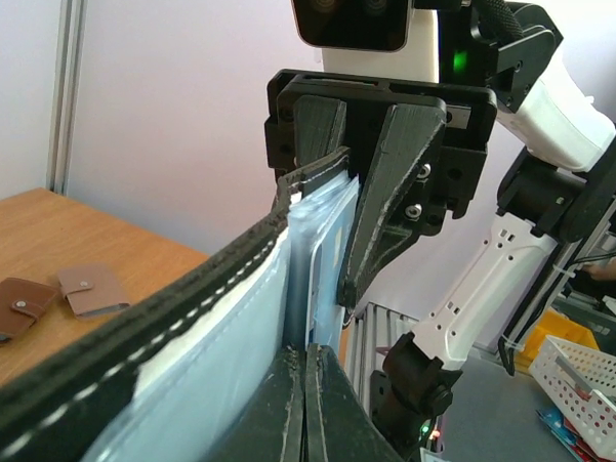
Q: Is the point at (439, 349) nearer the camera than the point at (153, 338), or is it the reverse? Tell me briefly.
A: The point at (153, 338) is closer.
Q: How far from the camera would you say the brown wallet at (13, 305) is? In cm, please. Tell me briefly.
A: Close to 51.0 cm.
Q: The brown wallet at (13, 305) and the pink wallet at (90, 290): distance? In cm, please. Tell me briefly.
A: It's about 9.6 cm.
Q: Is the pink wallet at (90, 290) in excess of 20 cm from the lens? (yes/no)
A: Yes
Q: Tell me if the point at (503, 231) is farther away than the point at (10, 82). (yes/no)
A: No
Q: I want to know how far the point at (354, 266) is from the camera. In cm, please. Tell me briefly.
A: Depth: 12.9 cm.
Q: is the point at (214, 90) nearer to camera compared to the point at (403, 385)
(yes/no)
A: No
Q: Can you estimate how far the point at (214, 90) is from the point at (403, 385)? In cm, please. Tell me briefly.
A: About 59.3 cm.
